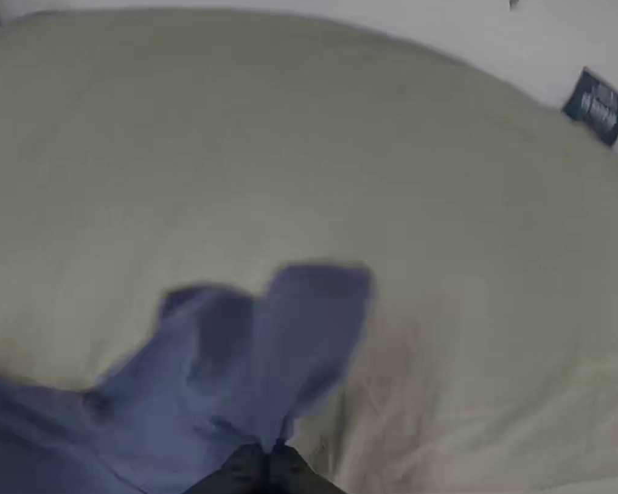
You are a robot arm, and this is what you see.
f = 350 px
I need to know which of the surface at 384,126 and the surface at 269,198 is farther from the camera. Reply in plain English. The surface at 384,126 is more distant.
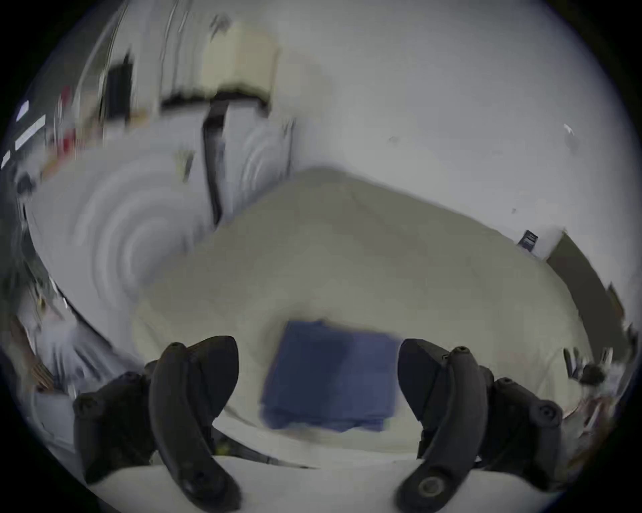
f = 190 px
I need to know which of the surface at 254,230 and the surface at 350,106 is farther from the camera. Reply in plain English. The surface at 350,106 is more distant.
